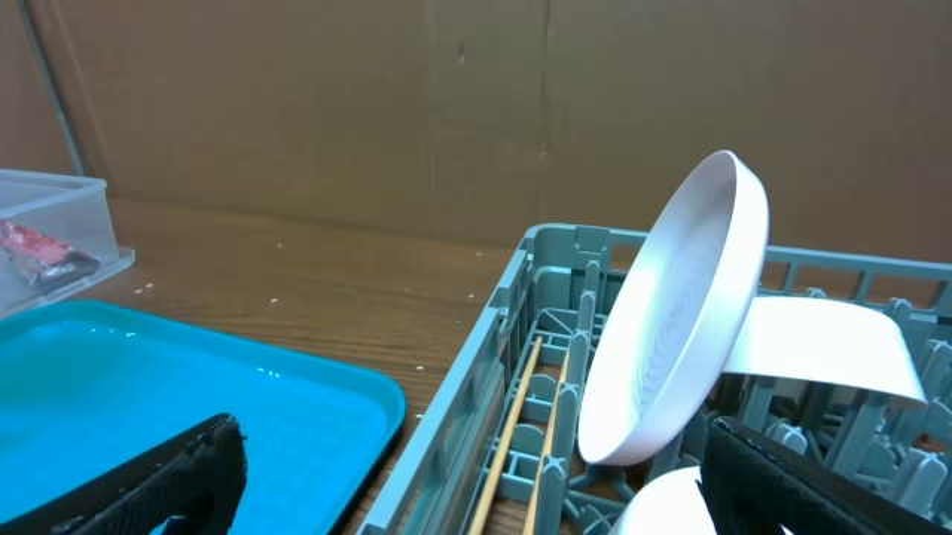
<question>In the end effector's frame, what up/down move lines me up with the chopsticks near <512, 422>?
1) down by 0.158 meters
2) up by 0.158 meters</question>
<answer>1</answer>
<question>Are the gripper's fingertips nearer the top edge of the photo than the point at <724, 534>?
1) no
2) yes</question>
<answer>2</answer>
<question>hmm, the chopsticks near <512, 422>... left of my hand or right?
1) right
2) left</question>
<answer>1</answer>
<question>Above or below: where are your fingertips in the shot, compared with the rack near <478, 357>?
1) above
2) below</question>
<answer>2</answer>
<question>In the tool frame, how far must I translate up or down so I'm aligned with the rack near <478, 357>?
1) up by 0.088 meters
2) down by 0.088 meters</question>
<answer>2</answer>
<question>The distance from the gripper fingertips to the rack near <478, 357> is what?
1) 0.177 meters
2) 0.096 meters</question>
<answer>1</answer>
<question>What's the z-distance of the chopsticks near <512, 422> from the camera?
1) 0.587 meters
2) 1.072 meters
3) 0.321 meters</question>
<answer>3</answer>
